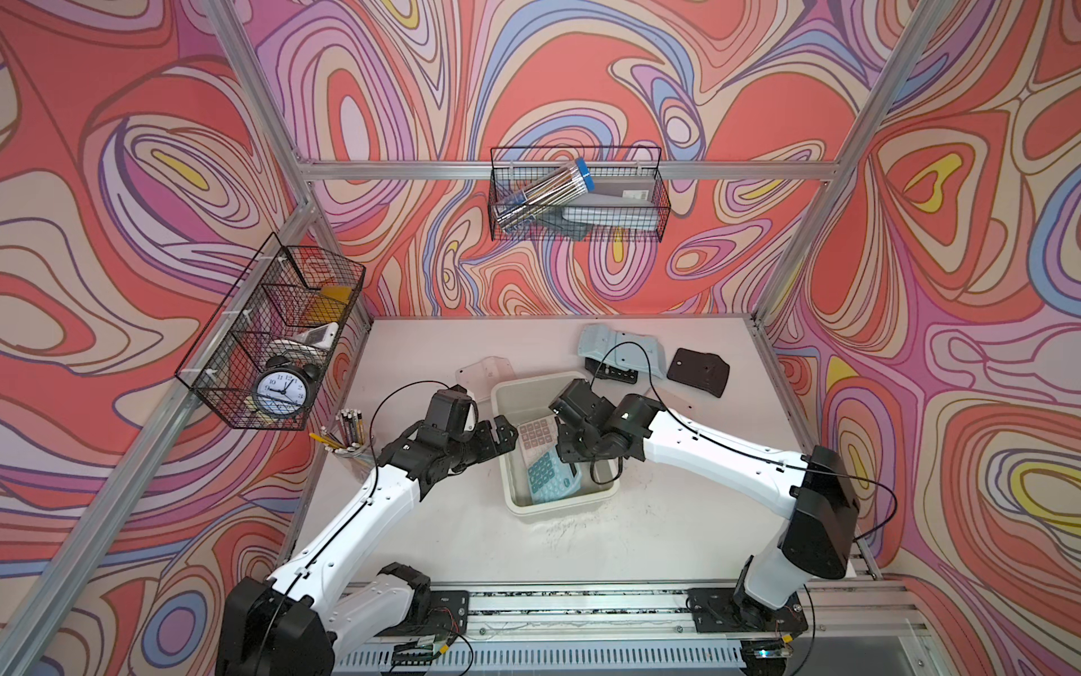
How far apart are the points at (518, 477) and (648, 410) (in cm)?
43.6
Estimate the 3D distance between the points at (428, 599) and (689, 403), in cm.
71.5
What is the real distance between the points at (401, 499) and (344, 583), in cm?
10.4
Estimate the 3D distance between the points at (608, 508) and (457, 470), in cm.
34.3
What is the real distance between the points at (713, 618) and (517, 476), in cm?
45.0
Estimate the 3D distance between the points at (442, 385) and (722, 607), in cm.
64.8
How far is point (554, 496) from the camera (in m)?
0.792
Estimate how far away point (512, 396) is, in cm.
90.2
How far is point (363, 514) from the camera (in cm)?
48.6
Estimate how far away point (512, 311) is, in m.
1.250
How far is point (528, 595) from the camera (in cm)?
78.1
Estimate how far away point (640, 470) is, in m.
0.926
